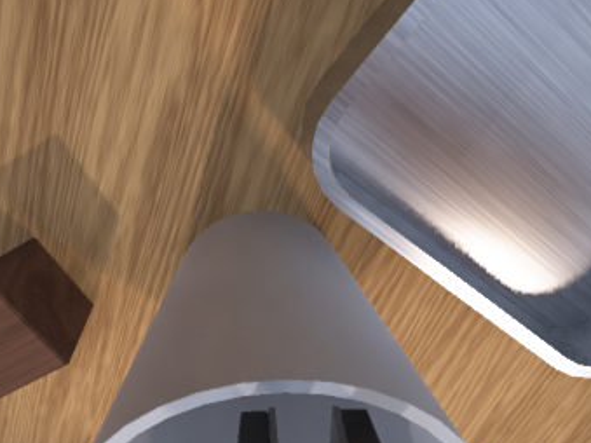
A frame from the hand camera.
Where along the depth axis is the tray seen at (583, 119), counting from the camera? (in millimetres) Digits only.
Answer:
178
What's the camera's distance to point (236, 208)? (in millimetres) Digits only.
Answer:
182
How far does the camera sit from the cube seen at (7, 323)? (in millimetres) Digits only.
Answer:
153
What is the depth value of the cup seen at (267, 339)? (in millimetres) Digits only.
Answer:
102
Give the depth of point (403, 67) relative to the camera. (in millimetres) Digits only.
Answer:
164
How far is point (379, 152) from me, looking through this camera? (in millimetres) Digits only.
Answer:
175
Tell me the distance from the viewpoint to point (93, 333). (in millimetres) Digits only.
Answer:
200
